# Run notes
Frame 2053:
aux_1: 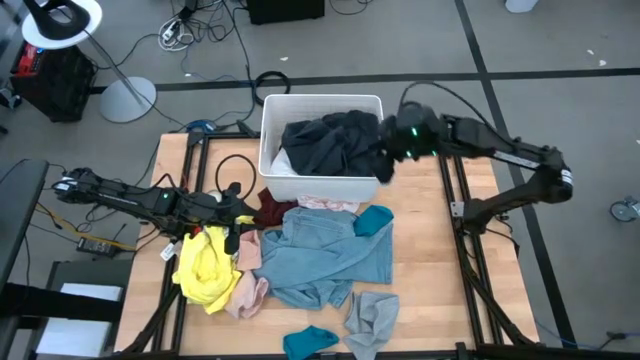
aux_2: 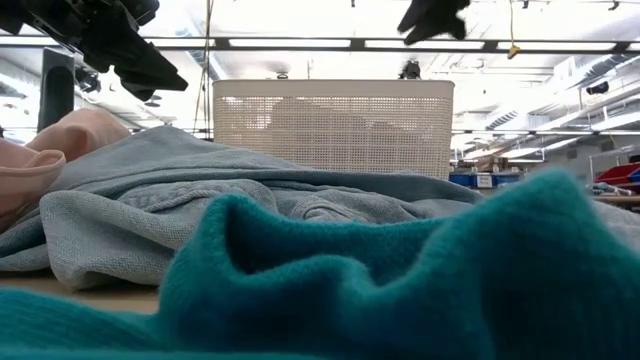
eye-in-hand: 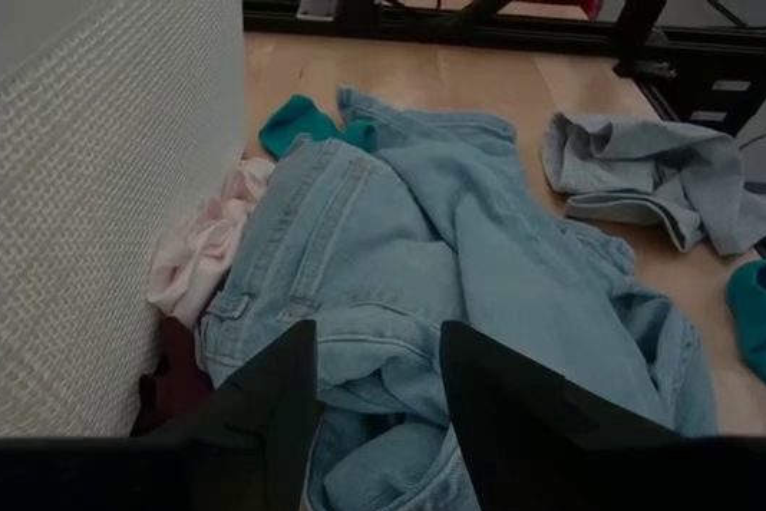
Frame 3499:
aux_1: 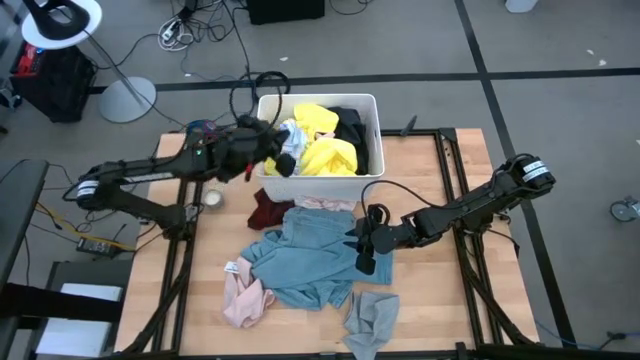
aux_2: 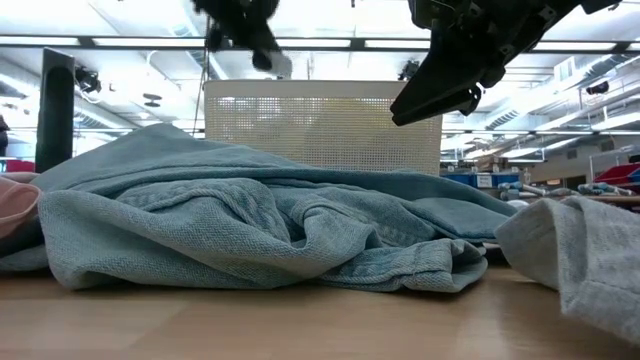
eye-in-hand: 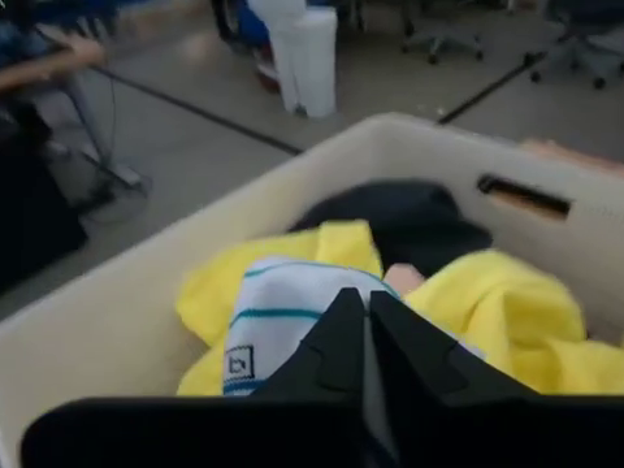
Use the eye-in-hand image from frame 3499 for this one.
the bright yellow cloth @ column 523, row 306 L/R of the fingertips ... Right
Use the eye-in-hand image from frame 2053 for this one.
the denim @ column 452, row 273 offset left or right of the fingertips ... Right: 5.2 cm
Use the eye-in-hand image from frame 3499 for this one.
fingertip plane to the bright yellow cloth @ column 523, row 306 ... 13.6 cm
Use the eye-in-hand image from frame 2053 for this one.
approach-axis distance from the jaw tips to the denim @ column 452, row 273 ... 14.3 cm
